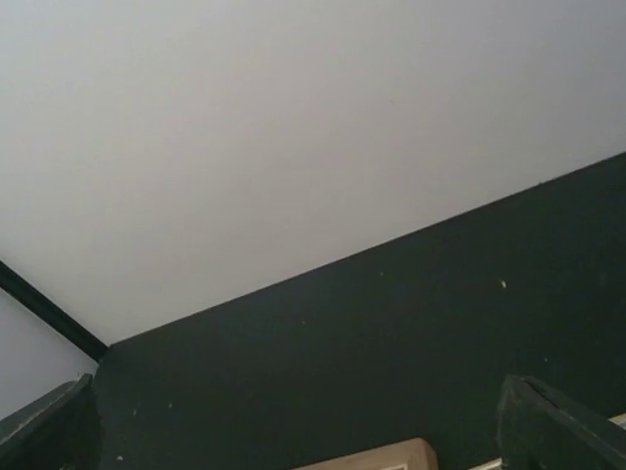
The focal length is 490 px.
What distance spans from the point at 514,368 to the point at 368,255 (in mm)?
297

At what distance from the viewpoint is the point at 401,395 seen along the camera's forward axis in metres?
0.53

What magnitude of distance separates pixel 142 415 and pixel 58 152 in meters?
0.44

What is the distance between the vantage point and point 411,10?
0.55 m

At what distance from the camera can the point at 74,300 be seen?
0.97m

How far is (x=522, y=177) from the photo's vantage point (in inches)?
26.35

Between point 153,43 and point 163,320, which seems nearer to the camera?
point 153,43

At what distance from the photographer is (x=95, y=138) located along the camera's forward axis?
0.71m

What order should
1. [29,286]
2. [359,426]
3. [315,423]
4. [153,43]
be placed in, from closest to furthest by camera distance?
[359,426] < [315,423] < [153,43] < [29,286]

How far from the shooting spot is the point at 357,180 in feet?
2.31

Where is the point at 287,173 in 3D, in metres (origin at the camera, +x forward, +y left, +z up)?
(0.710, 0.039, 0.091)

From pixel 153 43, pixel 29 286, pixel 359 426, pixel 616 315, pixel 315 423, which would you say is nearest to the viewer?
pixel 616 315

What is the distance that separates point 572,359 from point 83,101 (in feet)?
2.23

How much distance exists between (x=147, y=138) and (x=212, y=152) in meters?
0.10

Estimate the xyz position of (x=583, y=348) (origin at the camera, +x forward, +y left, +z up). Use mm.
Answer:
(460, -251, -106)

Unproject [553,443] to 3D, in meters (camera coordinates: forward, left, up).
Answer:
(0.076, -0.037, -0.032)

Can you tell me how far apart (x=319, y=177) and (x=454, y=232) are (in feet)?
0.67

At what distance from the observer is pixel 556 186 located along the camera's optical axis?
2.060ft

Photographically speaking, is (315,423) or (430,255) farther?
(430,255)

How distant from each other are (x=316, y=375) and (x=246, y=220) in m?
0.28

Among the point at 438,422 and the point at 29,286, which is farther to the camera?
the point at 29,286

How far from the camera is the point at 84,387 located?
0.09 m

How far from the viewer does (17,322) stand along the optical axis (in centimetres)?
92.5
